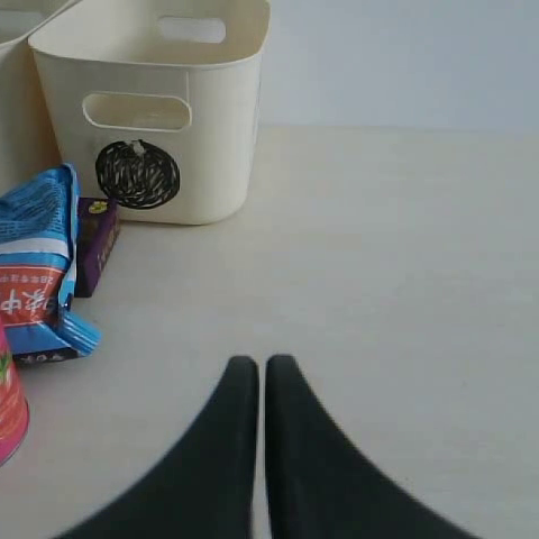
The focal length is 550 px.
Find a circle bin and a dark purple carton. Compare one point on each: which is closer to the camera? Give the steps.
Circle bin: pixel (151, 81), depth ≈ 38.9 cm
Dark purple carton: pixel (98, 212), depth ≈ 43.1 cm
Depths: 38.9 < 43.1
Answer: circle bin
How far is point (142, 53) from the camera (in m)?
0.61
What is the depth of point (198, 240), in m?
0.46
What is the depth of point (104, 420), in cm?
31.2
